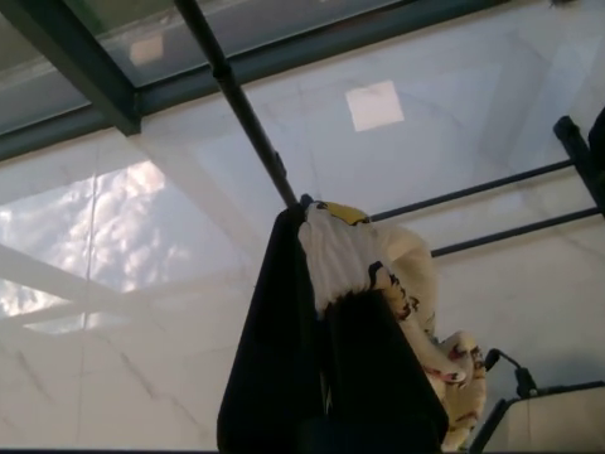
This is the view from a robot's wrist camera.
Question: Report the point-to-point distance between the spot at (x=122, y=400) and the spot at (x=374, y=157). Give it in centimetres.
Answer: Around 101 cm.

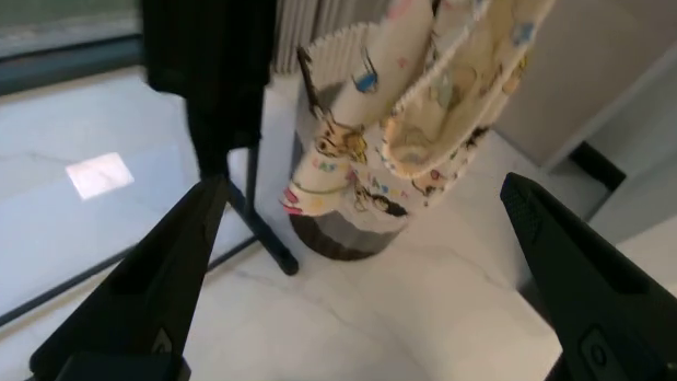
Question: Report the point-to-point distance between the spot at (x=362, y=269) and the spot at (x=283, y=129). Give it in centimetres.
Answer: Around 53 cm.

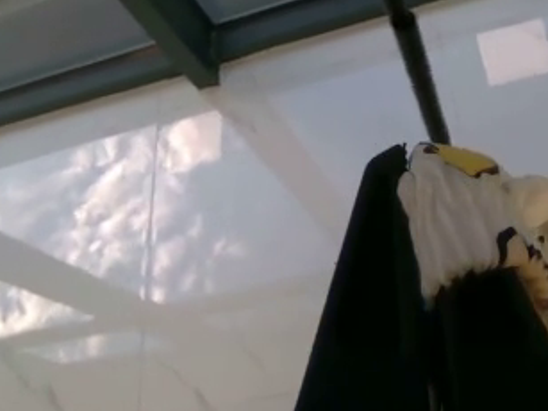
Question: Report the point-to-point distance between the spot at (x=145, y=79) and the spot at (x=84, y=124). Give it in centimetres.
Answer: Around 21 cm.

